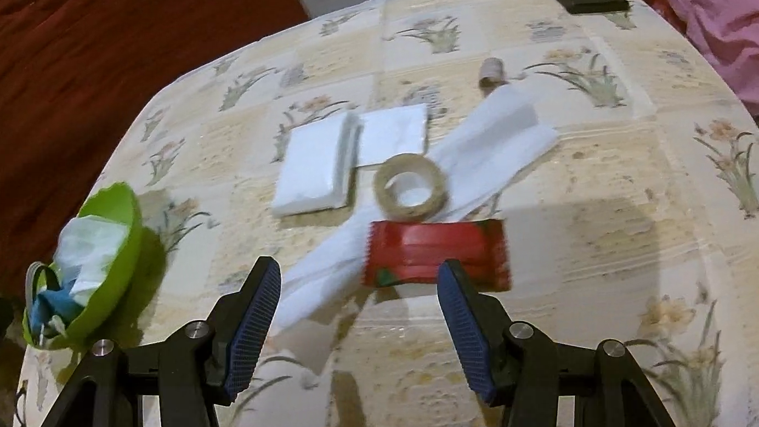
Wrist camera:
Hey, how wide's the tape roll near 409,183? Measure in cm.
Best guess: 3.9 cm.
I'm trying to tell which is farther from the camera, the tape roll near 409,183 or the red wrapper.
It would be the tape roll.
Between the floral cloth near 644,223 and the small white square near 394,131, what's closest to the camera?
Should be the floral cloth.
